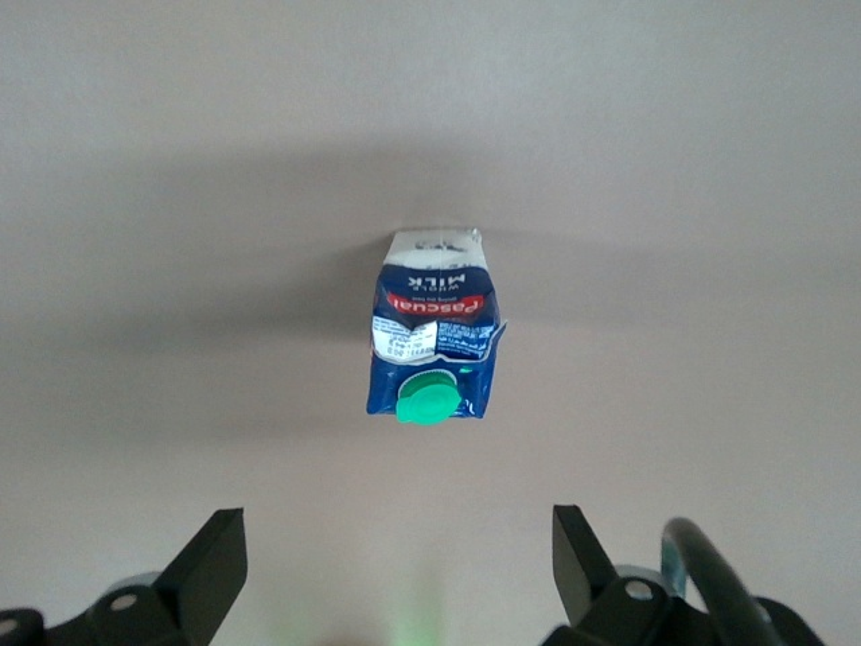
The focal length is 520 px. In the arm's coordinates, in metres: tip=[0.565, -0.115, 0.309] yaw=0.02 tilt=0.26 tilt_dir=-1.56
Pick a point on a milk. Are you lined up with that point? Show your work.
Milk: at (431, 357)
Spot straight below the gripper: (410, 359)
Offset right in the image ≈ 0.011 m
Offset up in the image ≈ 0.000 m
Image right, in the arm's axes = (cos(yaw), sin(yaw)) = (cos(0.02), sin(0.02)) = (1.000, 0.020)
Image up, in the arm's axes = (-sin(yaw), cos(yaw)) = (-0.020, 1.000)
Move = offset right · image right + offset up · image up = 0.011 · (1.000, 0.020) + 0.000 · (-0.020, 1.000) = (0.011, 0.000) m
Goal = tip + move = (0.565, -0.115) + (0.011, 0.000) = (0.576, -0.115) m
Length of the move = √(0.011² + 0.000²) = 0.011 m
Lined up (within 0.02 m)? 0.011 < 0.02, so yes
